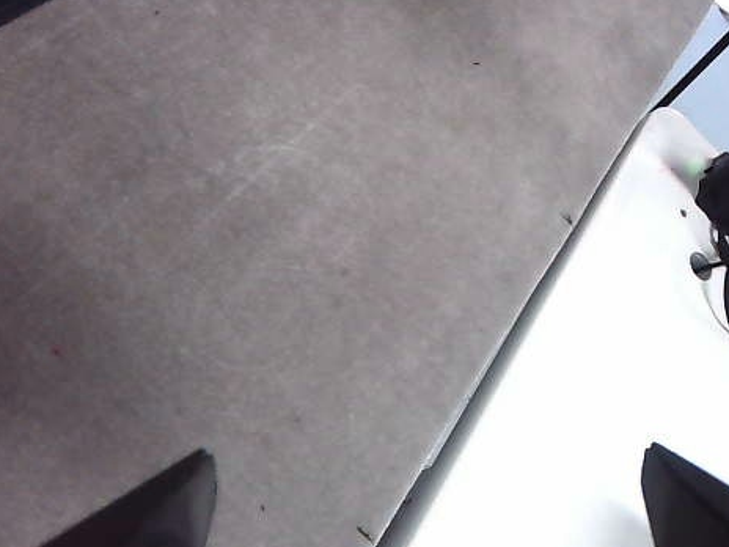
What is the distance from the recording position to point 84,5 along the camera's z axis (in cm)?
32.3

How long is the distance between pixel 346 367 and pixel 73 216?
0.413 feet

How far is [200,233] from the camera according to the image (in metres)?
0.311

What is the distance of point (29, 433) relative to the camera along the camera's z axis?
10.24 inches

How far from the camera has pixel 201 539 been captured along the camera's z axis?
117 mm

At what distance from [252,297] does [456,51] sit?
202 millimetres

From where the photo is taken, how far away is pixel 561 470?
35.3 centimetres

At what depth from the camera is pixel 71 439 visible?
0.870ft

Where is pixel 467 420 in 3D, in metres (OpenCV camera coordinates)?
(0.050, 0.072, 0.343)

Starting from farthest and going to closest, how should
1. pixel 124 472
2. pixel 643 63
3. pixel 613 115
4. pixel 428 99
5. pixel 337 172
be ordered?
1. pixel 643 63
2. pixel 613 115
3. pixel 428 99
4. pixel 337 172
5. pixel 124 472

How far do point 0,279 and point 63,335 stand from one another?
0.029m

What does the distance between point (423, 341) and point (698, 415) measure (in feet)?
0.621

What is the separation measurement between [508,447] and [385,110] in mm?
184

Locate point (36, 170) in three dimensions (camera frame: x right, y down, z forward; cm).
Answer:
(-12.5, -3.9, 29.1)

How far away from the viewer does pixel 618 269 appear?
1.368 feet

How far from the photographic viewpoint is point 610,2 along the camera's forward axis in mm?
502

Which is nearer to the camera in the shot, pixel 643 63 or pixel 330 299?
pixel 330 299

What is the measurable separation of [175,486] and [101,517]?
1.1 centimetres

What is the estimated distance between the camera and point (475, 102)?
41.0 centimetres

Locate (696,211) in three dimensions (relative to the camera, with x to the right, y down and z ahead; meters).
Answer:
(0.225, -0.042, 0.468)

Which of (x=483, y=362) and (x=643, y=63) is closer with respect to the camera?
(x=483, y=362)

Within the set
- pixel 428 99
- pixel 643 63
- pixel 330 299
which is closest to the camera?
pixel 330 299

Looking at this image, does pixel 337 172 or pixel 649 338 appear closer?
pixel 337 172
